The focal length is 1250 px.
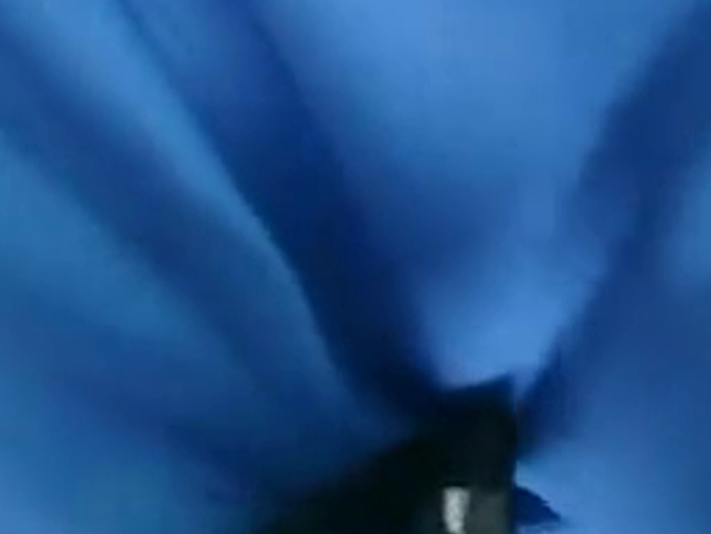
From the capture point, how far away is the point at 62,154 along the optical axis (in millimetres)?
122

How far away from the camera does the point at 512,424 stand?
0.129 m

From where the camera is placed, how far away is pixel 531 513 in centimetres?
12.8

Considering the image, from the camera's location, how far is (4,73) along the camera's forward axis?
0.118 m

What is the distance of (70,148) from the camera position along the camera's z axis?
0.398ft
